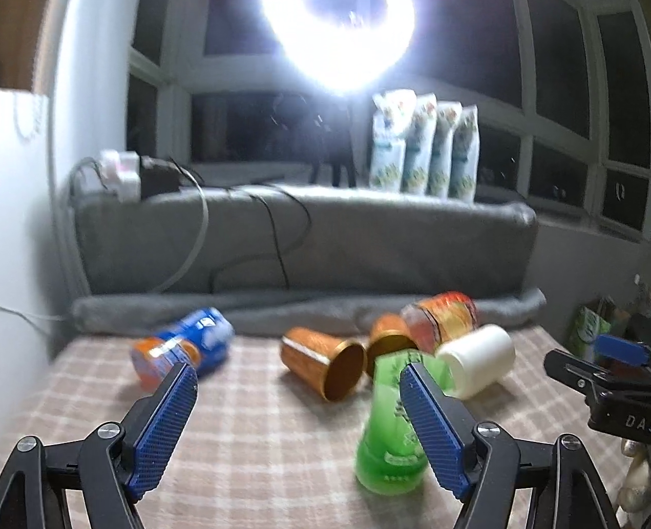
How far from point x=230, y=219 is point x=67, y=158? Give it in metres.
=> around 0.340 m
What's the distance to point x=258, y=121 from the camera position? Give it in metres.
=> around 1.139 m
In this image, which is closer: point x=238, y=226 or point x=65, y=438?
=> point x=65, y=438
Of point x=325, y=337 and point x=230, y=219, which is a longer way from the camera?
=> point x=230, y=219
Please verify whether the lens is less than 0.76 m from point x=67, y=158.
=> yes
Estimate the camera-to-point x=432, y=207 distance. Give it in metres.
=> around 0.490 m
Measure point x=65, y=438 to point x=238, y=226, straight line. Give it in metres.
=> around 0.366 m
